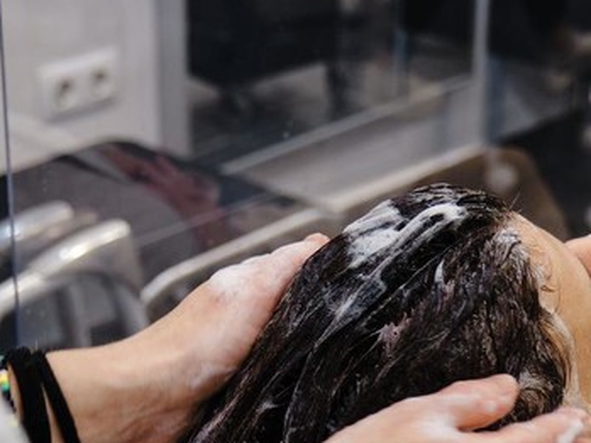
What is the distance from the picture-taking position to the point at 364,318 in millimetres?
999

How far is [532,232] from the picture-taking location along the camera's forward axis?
3.52 feet

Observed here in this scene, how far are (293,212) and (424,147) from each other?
2.46 feet

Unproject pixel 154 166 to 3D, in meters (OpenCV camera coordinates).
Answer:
(-0.18, -0.07, 1.95)

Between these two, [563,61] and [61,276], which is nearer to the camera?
[61,276]

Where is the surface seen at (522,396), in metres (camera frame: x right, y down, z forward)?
(0.15, 0.12, 0.99)

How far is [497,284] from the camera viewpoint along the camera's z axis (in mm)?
1009

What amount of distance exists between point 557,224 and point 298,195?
423 millimetres

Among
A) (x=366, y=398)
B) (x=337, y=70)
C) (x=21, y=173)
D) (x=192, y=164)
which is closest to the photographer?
(x=366, y=398)

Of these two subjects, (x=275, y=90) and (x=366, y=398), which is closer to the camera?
(x=366, y=398)

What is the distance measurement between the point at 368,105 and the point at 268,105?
25 centimetres

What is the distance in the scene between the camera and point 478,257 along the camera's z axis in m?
1.02

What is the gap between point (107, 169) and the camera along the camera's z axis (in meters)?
1.83

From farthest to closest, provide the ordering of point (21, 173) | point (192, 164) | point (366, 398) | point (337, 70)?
point (337, 70) > point (192, 164) > point (21, 173) > point (366, 398)

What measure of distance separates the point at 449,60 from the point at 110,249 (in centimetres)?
114

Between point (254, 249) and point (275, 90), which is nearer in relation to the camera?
point (254, 249)

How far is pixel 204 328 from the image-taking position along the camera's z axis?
3.48 ft

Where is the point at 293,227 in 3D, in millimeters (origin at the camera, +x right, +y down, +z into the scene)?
(-2, 8, 1826)

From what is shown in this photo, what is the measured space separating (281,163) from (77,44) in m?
0.45

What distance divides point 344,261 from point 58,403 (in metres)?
0.22

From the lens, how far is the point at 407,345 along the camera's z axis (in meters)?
0.98

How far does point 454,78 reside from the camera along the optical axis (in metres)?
2.74

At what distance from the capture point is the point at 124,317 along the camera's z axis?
5.81 ft
